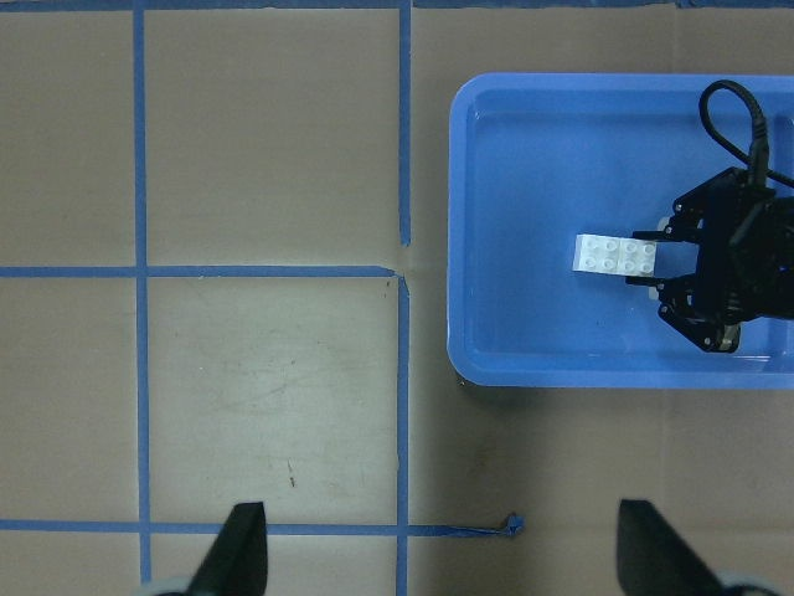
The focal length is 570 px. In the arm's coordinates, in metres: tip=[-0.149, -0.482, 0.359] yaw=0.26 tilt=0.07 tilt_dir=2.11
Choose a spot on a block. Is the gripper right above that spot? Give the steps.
Block: pixel (611, 255)
Where the gripper would land: (422, 346)
Error right in the picture ≈ 0.165 m
Error up in the picture ≈ 0.081 m
Picture right, in the arm's axes = (cos(yaw), sin(yaw)) = (cos(0.26), sin(0.26)) = (0.966, 0.257)
Picture up, in the arm's axes = (-sin(yaw), cos(yaw)) = (-0.257, 0.966)
Move = error right × picture right + error up × picture up = 0.165 × (0.966, 0.257) + 0.081 × (-0.257, 0.966) = (0.139, 0.121) m
New position = tip + move = (-0.149, -0.482) + (0.139, 0.121) = (-0.010, -0.361) m
Distance to move = √(0.139² + 0.121²) = 0.184 m
Lined up (within 0.02 m)? 0.184 ≥ 0.02, so no
